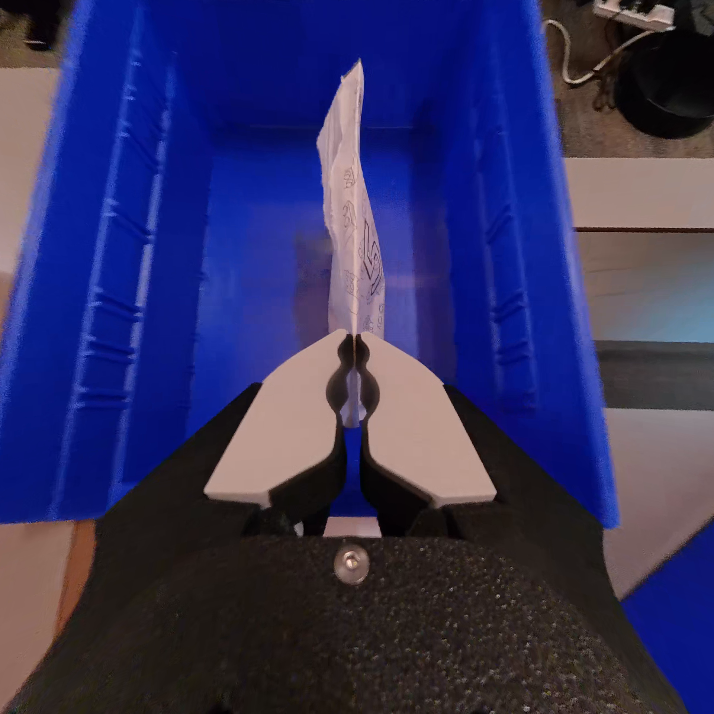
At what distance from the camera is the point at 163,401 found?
7.09 inches

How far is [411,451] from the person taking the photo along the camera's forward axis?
73 mm

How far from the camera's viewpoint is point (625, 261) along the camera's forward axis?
0.224 metres

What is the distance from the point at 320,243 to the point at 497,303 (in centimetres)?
13.5

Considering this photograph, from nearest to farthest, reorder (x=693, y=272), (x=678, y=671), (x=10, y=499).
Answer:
(x=10, y=499)
(x=678, y=671)
(x=693, y=272)

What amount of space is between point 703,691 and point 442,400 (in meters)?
0.177

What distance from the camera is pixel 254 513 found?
6.0 cm

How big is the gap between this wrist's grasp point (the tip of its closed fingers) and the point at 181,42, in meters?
0.223

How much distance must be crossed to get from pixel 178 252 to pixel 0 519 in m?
0.156

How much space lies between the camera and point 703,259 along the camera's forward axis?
0.224 meters

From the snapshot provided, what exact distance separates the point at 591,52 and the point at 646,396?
1670mm

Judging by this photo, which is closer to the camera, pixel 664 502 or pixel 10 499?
pixel 10 499

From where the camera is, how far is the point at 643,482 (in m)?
0.195

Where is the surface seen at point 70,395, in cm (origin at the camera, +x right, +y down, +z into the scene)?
(-12.3, 1.6, 12.9)

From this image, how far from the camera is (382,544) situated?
5.1 cm

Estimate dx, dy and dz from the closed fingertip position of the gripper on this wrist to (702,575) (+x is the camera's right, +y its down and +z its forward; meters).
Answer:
(0.192, 0.130, 0.022)

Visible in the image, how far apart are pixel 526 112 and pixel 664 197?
0.618ft

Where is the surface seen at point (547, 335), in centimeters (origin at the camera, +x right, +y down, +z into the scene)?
(7.9, -0.9, 12.4)

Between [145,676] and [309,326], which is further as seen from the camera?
[309,326]

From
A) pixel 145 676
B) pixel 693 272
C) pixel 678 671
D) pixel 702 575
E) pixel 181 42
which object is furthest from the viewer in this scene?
pixel 693 272

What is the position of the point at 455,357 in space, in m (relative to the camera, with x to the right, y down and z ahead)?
(0.069, 0.000, 0.209)

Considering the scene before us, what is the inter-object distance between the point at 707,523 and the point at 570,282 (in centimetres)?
20.9

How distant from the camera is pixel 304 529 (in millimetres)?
181

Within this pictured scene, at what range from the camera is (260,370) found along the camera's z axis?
209 millimetres

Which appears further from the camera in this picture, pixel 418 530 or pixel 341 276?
pixel 341 276

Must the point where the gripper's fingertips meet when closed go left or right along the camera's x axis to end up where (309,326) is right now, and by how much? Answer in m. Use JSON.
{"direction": "left", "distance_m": 0.033}

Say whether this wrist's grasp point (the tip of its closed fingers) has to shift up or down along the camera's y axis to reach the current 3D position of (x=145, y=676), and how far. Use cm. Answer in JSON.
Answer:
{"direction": "down", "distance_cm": 5.0}
